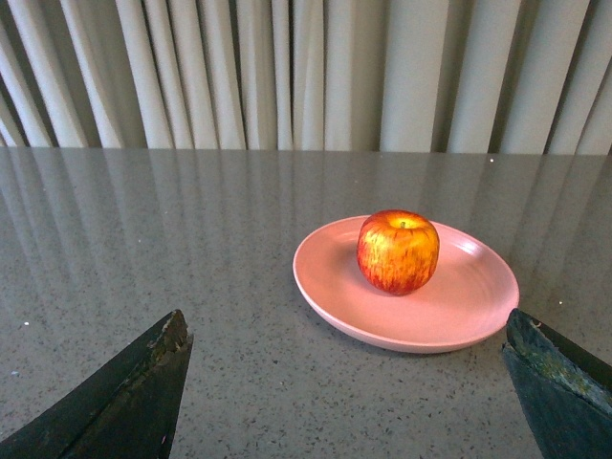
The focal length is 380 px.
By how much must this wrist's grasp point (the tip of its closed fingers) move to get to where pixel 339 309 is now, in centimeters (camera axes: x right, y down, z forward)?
(2.0, 4.1, 22.1)

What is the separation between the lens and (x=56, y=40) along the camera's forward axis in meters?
0.641

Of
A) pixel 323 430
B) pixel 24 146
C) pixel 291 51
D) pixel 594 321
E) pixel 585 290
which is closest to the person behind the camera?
pixel 323 430

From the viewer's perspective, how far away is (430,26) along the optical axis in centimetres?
59.6

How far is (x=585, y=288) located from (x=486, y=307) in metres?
0.125

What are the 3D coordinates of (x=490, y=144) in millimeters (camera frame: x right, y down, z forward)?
(354, -173, 728)

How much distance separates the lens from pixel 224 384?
26.0 cm

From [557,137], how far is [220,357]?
72.5 cm

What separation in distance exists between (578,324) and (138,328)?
365mm

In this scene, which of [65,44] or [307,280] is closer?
[307,280]

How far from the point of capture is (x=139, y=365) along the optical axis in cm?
7.5

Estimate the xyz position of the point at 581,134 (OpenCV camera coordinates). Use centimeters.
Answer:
(50.9, -18.5, 69.6)

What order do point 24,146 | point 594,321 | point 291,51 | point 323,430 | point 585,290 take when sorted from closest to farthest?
point 323,430 → point 594,321 → point 585,290 → point 291,51 → point 24,146

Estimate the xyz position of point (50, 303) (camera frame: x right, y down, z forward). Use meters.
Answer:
(-0.225, 0.060, 0.333)

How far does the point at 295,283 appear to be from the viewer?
0.361m

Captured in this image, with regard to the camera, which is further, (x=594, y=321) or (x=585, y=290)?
(x=585, y=290)

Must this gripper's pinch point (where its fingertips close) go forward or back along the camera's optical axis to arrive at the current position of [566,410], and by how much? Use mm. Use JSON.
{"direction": "back", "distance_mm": 24}

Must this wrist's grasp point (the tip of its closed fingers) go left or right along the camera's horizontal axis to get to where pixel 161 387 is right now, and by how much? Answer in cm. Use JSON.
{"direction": "left", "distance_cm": 4.0}

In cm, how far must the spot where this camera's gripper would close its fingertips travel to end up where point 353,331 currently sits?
18.1

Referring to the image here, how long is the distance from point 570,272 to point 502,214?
13.0cm

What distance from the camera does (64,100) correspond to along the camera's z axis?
2.234 feet

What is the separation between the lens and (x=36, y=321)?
31.2 cm

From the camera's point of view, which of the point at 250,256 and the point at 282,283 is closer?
the point at 282,283

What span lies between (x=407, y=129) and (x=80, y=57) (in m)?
0.578

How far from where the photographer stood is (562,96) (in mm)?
666

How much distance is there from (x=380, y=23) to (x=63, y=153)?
1.971 ft

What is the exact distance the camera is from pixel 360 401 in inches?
9.83
